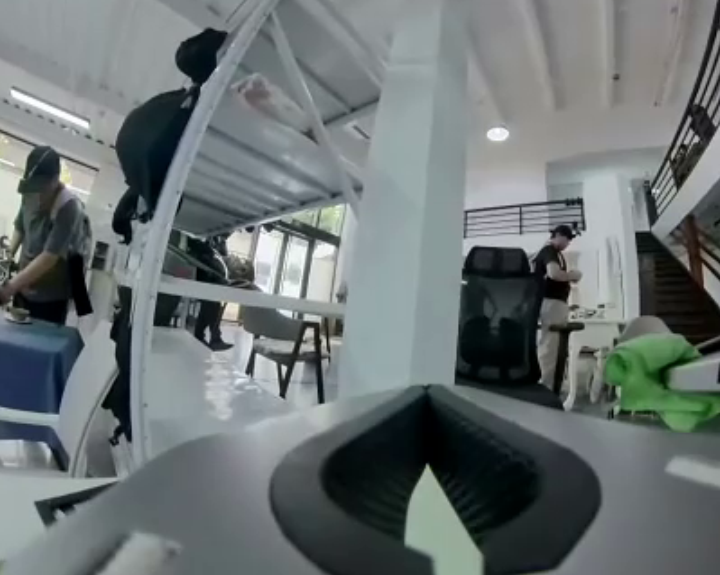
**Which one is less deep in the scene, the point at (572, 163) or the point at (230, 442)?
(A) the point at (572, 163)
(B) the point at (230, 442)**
(B)

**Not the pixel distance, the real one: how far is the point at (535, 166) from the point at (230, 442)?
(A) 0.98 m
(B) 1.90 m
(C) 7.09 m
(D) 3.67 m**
(C)

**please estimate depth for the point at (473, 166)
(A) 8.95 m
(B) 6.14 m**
(B)

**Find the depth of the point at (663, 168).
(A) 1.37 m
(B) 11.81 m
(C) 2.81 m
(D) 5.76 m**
(C)

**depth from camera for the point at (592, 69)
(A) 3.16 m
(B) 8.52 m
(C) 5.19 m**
(A)

